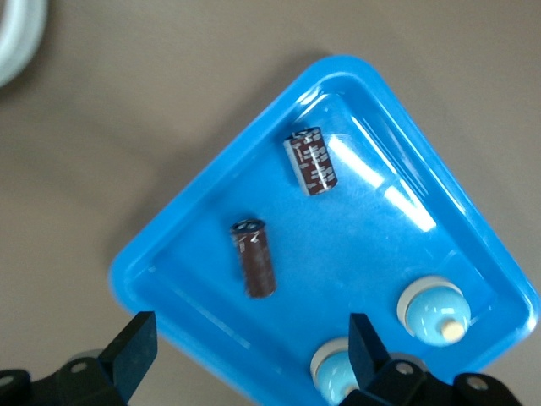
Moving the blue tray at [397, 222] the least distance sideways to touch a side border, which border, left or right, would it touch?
right
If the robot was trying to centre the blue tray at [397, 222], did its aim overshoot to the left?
yes
